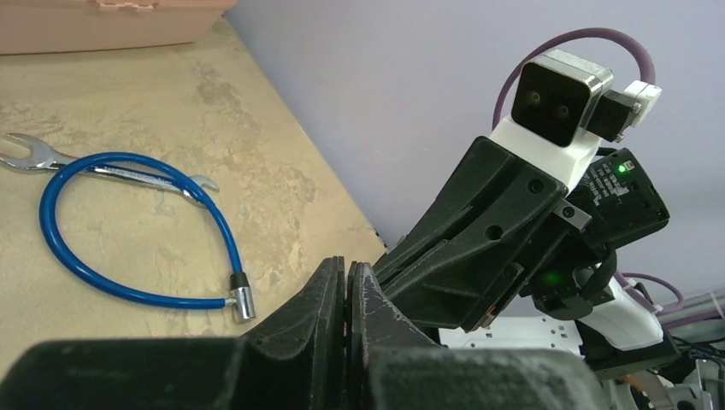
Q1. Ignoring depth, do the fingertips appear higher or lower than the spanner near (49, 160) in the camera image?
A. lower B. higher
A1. A

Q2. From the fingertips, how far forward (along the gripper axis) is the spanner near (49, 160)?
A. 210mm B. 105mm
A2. A

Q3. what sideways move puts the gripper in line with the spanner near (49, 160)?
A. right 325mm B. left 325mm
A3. B

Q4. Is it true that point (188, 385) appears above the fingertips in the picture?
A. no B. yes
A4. A

